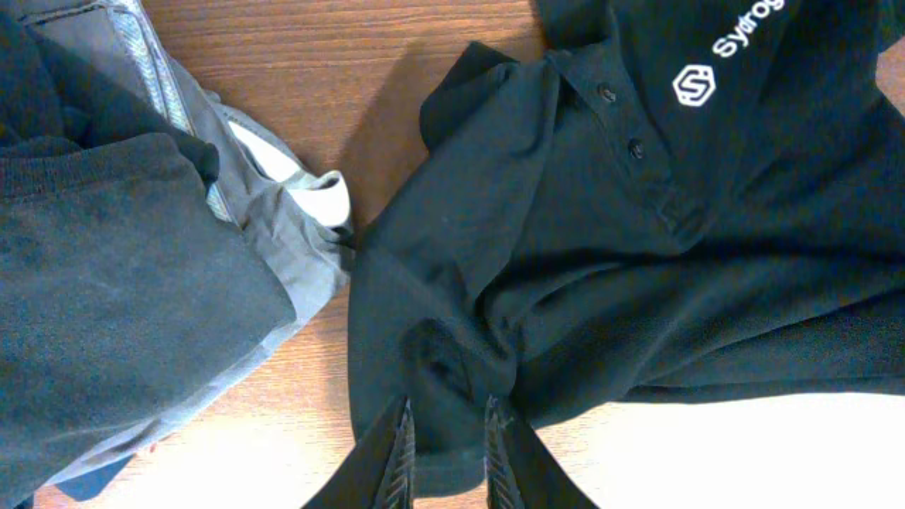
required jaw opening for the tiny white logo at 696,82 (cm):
2.4
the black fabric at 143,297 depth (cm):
18.6
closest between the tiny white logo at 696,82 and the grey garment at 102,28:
grey garment
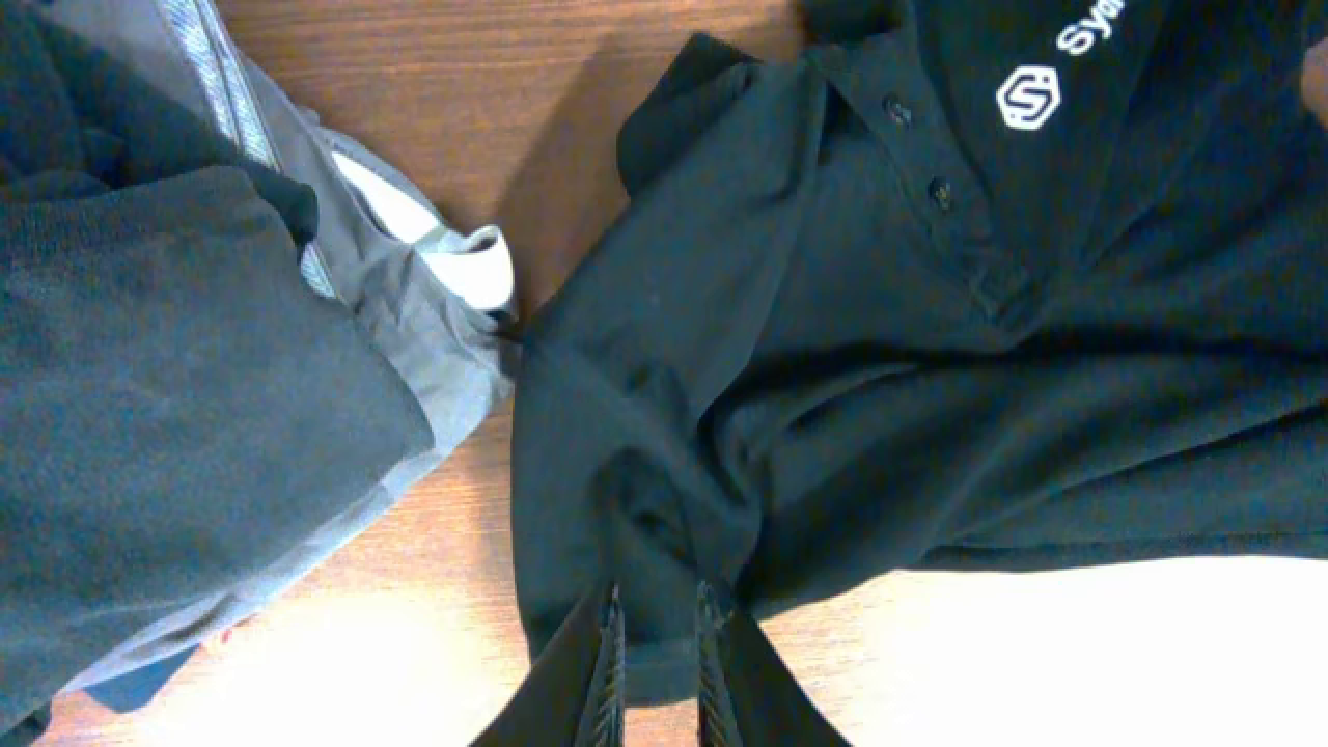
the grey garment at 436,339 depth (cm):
25.8
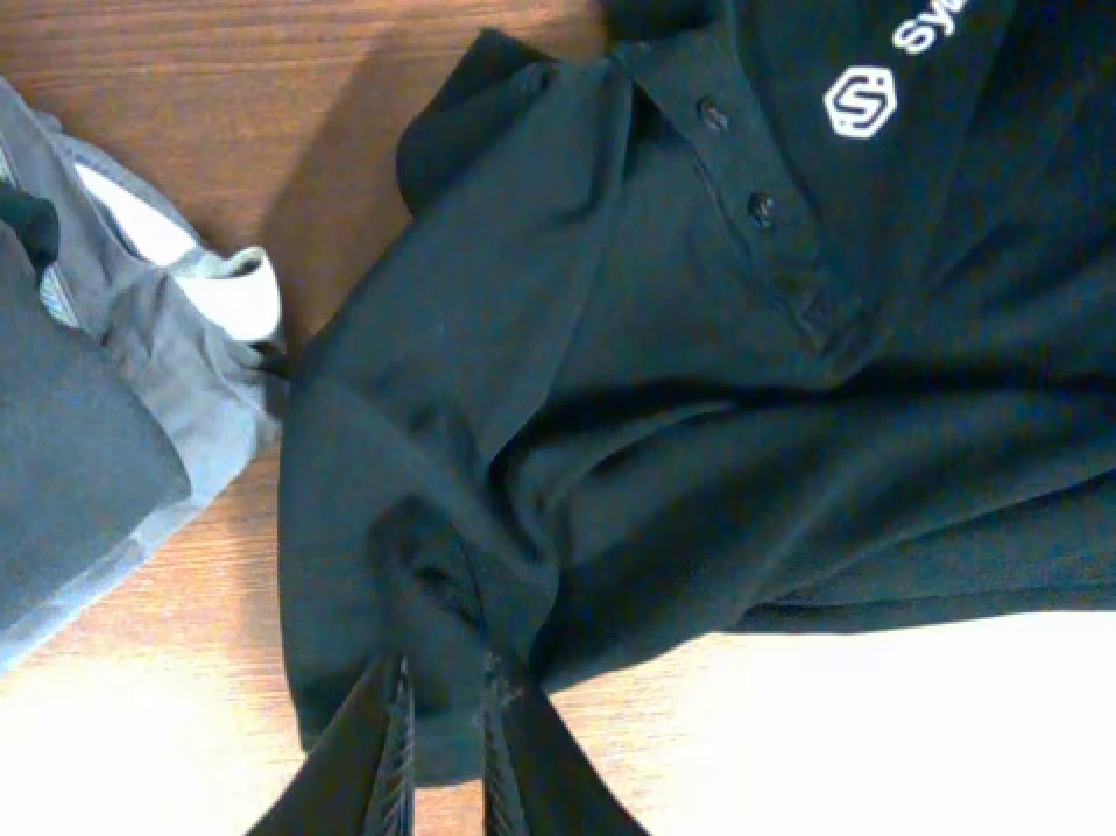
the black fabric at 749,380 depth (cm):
27.9
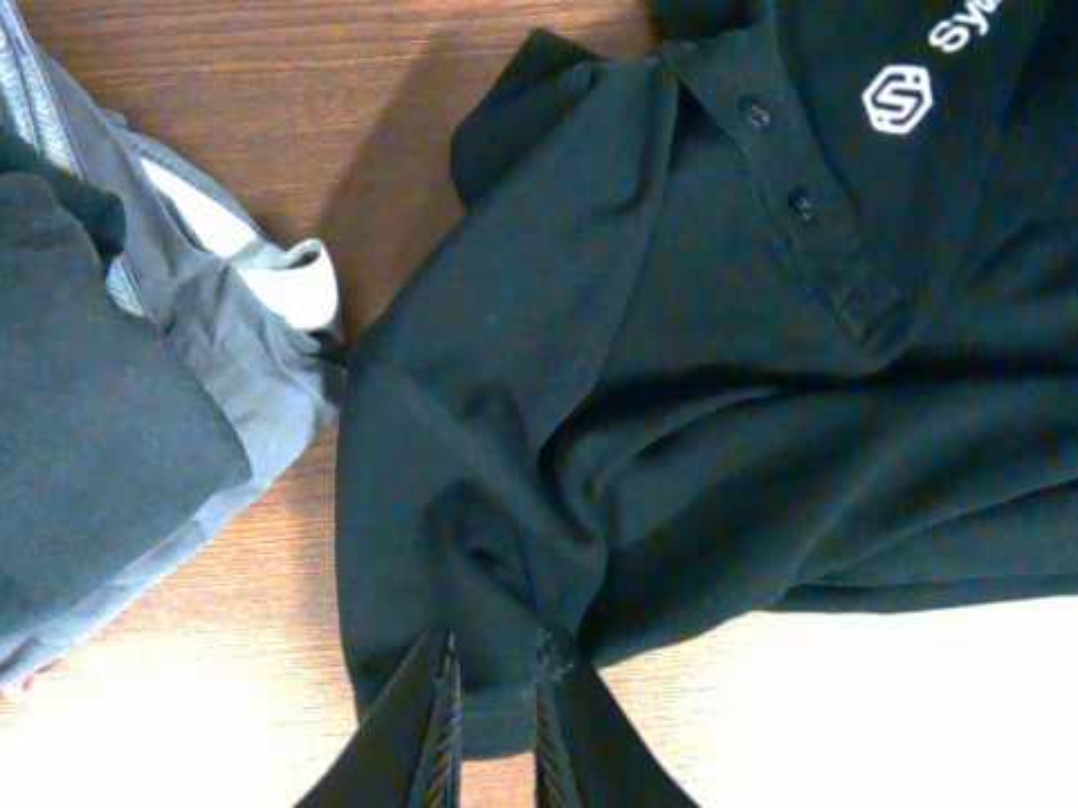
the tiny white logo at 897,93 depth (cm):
25.9
